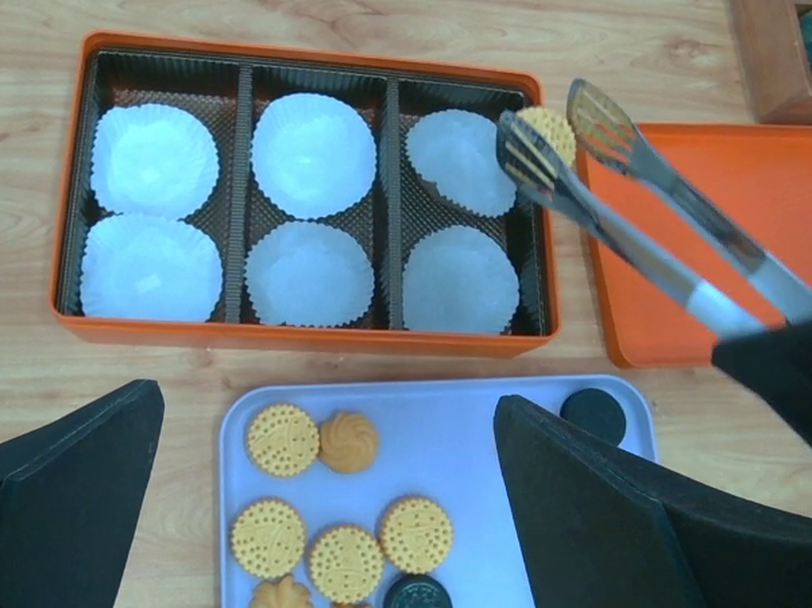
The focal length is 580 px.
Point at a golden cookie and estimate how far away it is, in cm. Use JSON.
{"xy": [269, 531], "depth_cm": 36.6}
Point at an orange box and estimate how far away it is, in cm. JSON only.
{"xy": [220, 80], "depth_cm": 41.3}
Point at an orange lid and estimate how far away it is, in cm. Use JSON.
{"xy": [796, 181], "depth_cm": 49.9}
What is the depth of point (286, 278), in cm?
39.2
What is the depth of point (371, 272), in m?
0.40
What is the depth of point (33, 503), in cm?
8.7
